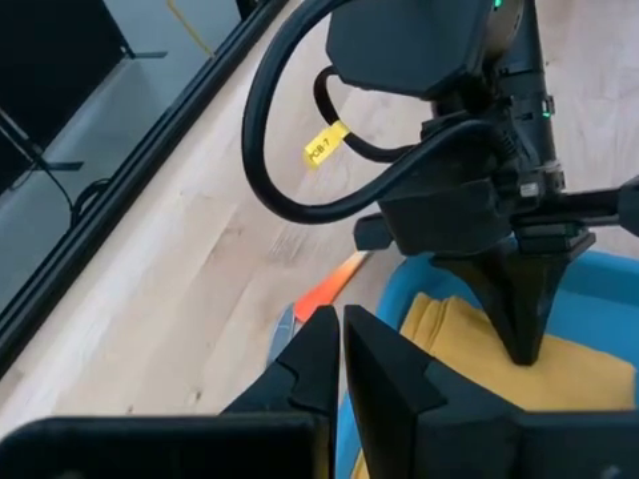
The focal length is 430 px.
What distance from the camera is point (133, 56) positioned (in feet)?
8.331

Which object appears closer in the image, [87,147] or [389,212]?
[389,212]

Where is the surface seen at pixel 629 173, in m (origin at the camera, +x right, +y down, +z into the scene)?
(0.230, -0.049, 0.333)

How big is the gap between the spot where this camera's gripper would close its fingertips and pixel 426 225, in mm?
113

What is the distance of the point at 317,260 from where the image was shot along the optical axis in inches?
13.33

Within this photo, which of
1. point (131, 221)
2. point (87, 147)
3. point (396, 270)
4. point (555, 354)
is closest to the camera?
point (555, 354)

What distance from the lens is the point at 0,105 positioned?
72.99 inches

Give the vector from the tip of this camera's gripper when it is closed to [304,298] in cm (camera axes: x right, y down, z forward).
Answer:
(-1.5, 2.4, 20.9)

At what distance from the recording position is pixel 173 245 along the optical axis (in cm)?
37.6

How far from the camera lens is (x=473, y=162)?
0.195 metres

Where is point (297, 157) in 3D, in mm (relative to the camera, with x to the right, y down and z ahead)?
(-22, -78, 411)

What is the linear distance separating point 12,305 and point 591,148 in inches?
19.34

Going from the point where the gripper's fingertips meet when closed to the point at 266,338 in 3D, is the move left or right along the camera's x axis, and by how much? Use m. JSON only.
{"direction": "left", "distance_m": 0.041}

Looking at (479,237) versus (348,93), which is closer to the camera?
(479,237)

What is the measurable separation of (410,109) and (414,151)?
0.247 m

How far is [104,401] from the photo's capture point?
0.299 meters

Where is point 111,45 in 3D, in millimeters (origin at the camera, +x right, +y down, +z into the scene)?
(-1208, -1122, 2418)

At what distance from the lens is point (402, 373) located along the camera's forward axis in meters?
0.070

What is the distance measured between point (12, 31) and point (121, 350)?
87.97 inches

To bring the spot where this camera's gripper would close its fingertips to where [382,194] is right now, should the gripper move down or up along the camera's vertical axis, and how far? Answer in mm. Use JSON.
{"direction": "up", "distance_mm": 40}

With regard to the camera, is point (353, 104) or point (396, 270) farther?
point (353, 104)

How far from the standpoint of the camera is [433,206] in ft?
0.659

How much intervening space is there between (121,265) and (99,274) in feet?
0.073

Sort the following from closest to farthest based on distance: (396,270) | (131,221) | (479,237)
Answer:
(479,237) → (396,270) → (131,221)

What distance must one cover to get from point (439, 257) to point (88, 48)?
103.48 inches

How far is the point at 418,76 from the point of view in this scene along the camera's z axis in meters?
0.165

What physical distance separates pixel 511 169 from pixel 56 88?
2.506 metres
